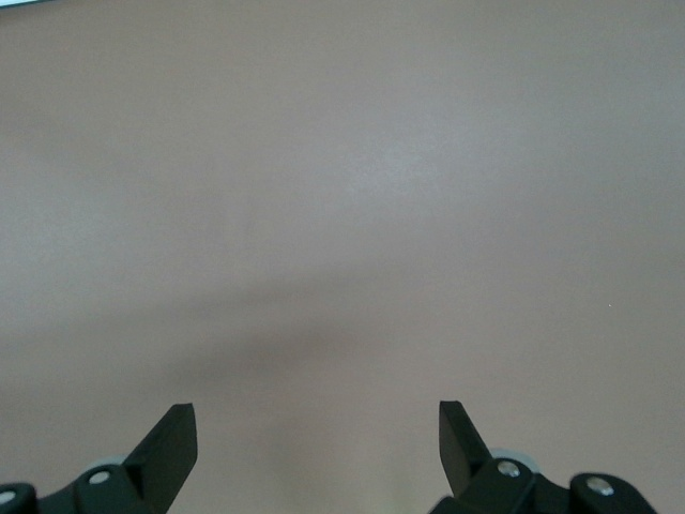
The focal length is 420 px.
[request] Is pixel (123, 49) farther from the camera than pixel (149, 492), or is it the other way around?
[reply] Pixel (123, 49).
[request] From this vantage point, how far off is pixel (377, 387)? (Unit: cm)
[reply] 66.7 cm.
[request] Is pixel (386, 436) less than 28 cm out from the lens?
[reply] No.
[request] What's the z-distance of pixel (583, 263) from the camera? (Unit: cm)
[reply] 64.0 cm.
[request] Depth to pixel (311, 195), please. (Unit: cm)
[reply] 63.6 cm.
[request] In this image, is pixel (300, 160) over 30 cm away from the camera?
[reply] Yes.
